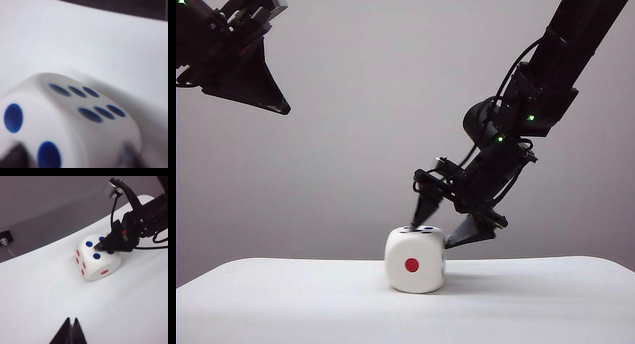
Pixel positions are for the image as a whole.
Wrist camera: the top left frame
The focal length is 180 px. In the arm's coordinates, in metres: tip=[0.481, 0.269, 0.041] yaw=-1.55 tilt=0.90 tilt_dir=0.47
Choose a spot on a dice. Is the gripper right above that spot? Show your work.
Dice: at (59, 125)
Going straight down, the gripper lands at: (72, 144)
Gap right in the image ≈ 0.000 m
Gap up in the image ≈ 0.009 m
Image right, in the arm's axes = (cos(yaw), sin(yaw)) = (cos(-1.55), sin(-1.55)) = (0.021, -1.000)
Image up, in the arm's axes = (-sin(yaw), cos(yaw)) = (1.000, 0.021)
Move = gap right × image right + gap up × image up = 0.000 × (0.021, -1.000) + 0.009 × (1.000, 0.021) = (0.009, 0.000) m
New position = tip + move = (0.481, 0.269) + (0.009, 0.000) = (0.490, 0.269) m
Distance to move = √(0.009² + 0.000²) = 0.009 m
Lined up (within 0.02 m)? 0.009 < 0.02, so yes
